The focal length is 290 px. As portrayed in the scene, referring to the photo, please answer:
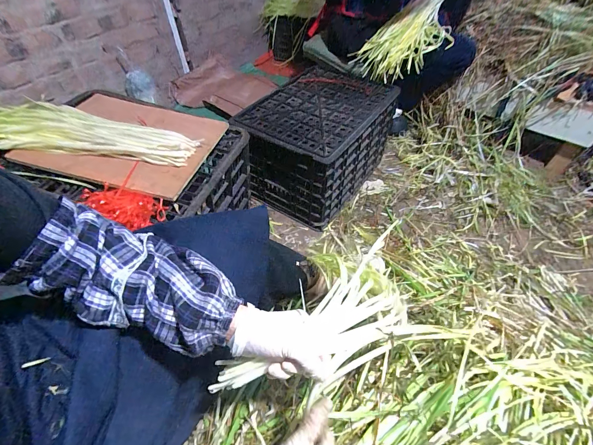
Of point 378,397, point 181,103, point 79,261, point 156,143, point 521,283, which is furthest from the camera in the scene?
point 181,103

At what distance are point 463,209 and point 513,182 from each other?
242 millimetres

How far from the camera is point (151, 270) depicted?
323 millimetres

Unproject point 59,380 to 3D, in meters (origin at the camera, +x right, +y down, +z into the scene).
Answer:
(-0.281, 0.187, 0.343)

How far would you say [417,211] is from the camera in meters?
0.96

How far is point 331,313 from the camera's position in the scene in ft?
1.19

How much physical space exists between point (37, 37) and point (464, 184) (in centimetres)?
144.0

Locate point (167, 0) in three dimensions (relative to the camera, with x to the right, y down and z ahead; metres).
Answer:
(-0.505, -0.871, 1.133)

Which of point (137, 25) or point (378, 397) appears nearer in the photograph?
point (378, 397)

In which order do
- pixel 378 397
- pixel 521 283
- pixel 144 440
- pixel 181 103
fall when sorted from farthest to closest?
pixel 181 103 > pixel 521 283 > pixel 378 397 > pixel 144 440

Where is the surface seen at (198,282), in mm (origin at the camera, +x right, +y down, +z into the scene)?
(-114, 70, 336)

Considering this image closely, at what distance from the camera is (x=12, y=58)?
847 millimetres

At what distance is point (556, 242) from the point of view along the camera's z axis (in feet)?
2.90

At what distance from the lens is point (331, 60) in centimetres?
112.2

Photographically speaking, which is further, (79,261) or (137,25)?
(137,25)

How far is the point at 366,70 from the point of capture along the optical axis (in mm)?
1059

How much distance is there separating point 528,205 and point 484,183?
0.522ft

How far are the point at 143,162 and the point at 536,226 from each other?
115.2 centimetres

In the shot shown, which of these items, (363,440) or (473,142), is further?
(473,142)

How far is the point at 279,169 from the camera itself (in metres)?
0.84

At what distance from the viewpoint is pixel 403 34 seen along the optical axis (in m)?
1.00

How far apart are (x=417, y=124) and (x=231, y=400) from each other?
1.26 metres

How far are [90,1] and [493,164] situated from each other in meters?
1.47
